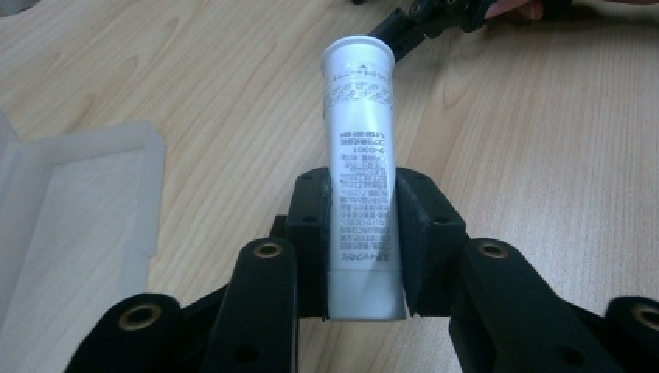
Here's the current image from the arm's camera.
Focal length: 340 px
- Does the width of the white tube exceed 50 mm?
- Nope.
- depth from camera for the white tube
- The camera is 96 mm from the white tube.
